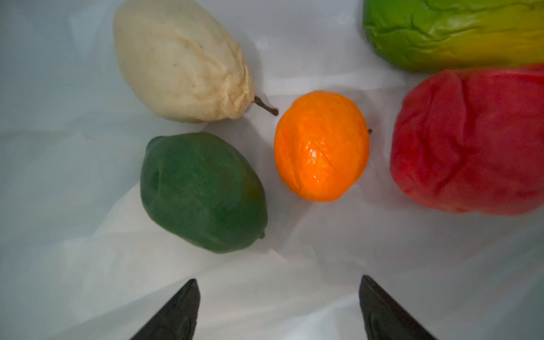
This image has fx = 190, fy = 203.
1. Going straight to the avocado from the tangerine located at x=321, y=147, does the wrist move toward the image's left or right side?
Left
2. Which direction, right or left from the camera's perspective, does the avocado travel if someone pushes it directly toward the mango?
Right
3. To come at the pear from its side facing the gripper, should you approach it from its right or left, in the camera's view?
Right
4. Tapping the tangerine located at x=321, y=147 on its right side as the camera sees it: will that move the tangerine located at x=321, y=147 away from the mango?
Yes
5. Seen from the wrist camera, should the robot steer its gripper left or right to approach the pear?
Left
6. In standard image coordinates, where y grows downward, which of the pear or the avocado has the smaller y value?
The pear
